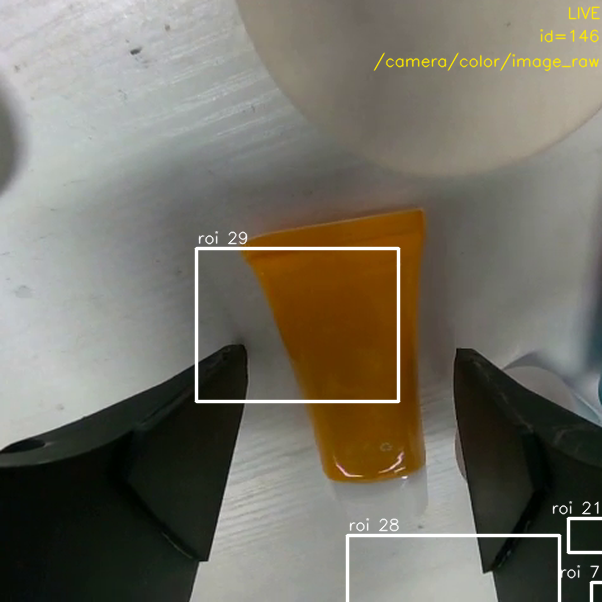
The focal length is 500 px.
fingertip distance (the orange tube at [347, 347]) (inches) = 0.6
